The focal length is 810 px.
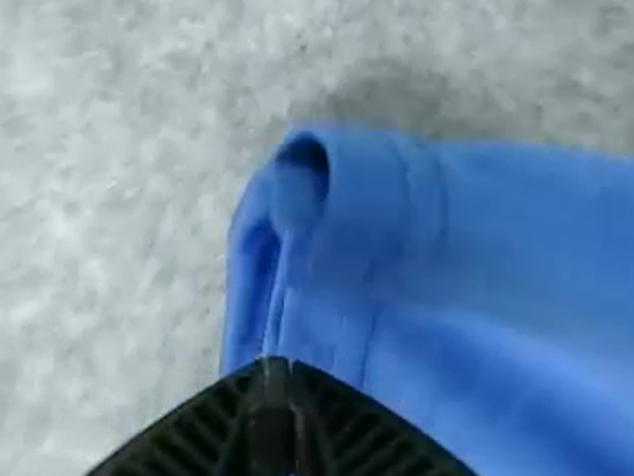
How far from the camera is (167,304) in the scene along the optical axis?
0.488 feet

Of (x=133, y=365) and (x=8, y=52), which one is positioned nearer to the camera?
(x=8, y=52)

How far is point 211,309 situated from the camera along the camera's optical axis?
5.89 inches

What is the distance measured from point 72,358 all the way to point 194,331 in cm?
2.4

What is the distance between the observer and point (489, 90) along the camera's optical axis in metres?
0.129

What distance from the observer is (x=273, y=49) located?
124 mm

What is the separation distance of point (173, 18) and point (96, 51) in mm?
13

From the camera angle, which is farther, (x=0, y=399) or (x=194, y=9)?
(x=0, y=399)

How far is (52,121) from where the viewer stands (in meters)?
0.129

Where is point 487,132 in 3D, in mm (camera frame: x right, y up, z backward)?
(28, 17, -133)

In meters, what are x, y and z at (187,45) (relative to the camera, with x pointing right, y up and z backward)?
(-0.019, 0.029, -0.123)

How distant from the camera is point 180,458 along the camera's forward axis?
107 mm

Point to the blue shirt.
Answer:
(575, 349)

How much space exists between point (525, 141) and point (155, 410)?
0.287 ft

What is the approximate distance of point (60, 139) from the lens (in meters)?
0.131

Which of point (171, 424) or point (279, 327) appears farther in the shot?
point (279, 327)

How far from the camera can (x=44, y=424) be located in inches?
6.41

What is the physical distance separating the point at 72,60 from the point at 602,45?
8.1 centimetres
